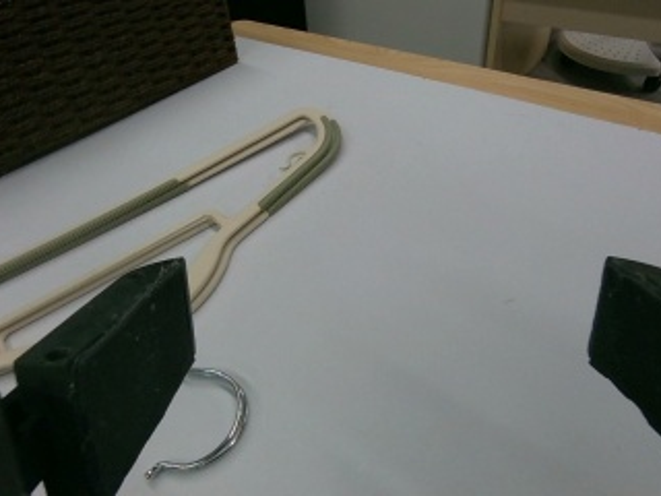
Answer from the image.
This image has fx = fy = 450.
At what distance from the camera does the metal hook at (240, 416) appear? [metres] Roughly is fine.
0.21 m.
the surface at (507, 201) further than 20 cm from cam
yes
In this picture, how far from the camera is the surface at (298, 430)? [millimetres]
That's 204 mm.
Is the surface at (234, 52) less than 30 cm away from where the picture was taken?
no
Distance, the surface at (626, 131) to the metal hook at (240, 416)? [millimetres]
Straight line: 351 mm.
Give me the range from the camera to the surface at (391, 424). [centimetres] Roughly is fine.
Looks like 20 cm.
